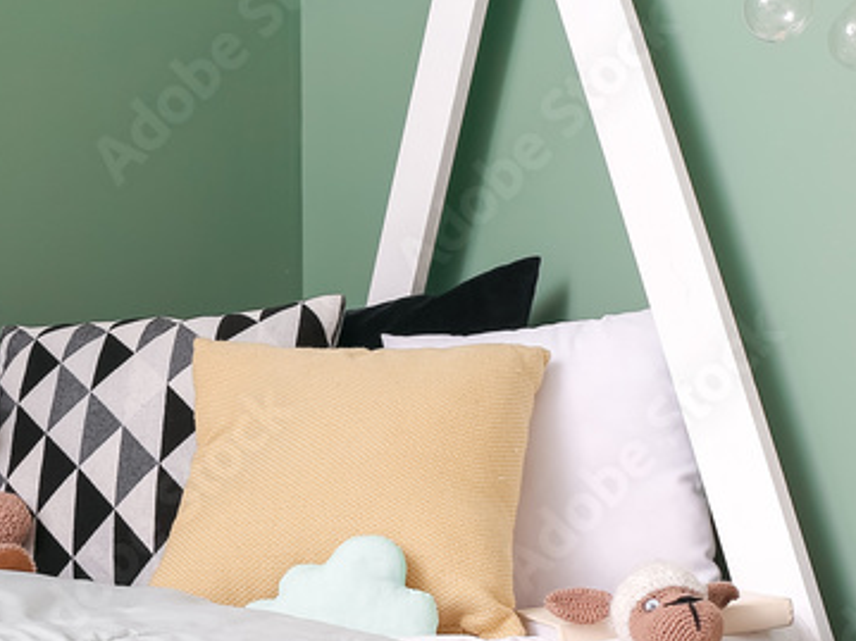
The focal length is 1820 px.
Before I do anything, I need to know how wide the yellow knitted cushion located at (356, 470) is.
~0.41m

depth of the yellow knitted cushion located at (356, 470)
~2.18m

